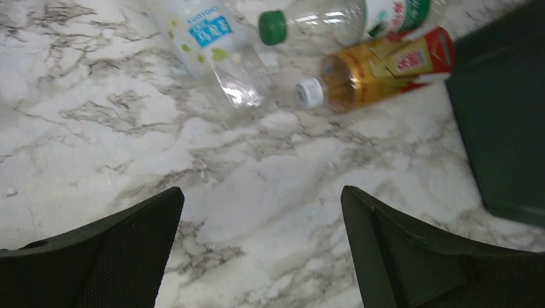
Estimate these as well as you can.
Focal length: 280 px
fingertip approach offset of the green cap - 187 mm.
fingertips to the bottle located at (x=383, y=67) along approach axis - 166 mm.
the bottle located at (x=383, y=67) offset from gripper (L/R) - 118 mm to the right.
